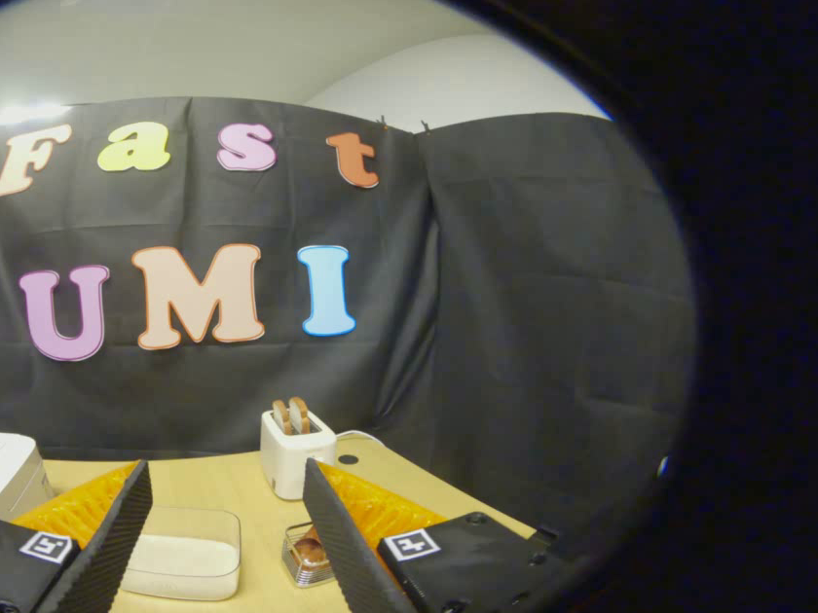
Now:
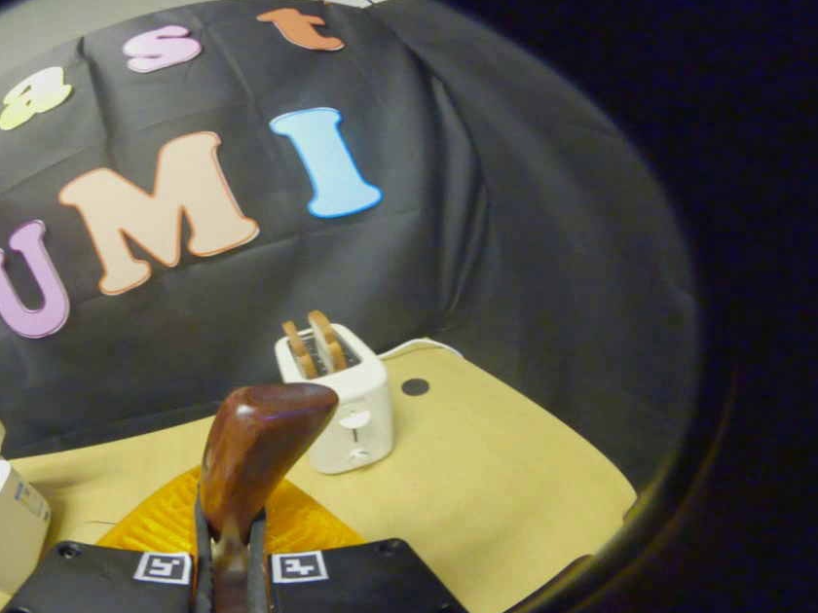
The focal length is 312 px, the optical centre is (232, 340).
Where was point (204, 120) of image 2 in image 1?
[255, 233]
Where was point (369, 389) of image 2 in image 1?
[326, 445]
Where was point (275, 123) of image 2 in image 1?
[301, 252]
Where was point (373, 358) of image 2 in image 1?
[329, 430]
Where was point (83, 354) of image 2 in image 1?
[95, 386]
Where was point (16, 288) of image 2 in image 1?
[56, 312]
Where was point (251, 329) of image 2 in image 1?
[234, 404]
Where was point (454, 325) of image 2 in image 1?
[383, 427]
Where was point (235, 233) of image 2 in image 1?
[247, 330]
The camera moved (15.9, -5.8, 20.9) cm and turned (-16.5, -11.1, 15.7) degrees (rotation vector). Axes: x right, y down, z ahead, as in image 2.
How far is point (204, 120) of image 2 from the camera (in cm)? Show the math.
Same point in image 1: (255, 233)
Lens distortion: too large to triangulate
Estimated depth ≈ 51.8 cm
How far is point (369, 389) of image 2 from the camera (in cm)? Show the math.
Same point in image 1: (326, 445)
Lens distortion: too large to triangulate
Estimated depth ≈ 34.4 cm
